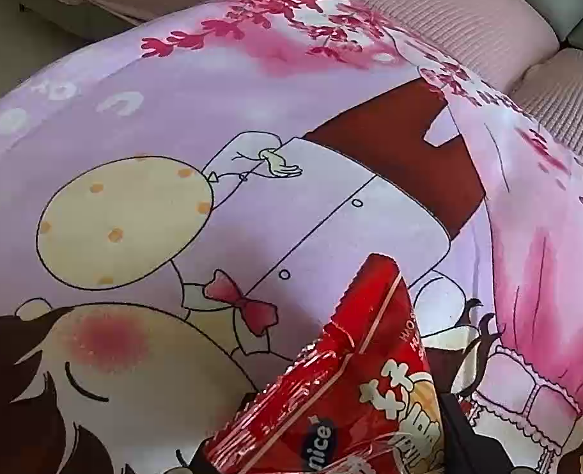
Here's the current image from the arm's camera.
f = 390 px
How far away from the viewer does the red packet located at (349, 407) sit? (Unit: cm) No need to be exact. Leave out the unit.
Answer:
8
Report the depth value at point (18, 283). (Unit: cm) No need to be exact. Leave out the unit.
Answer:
12
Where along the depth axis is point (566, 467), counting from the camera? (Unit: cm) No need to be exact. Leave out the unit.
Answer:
12
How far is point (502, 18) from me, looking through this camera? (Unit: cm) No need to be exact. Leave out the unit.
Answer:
46
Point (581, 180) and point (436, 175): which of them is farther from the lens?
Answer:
point (581, 180)
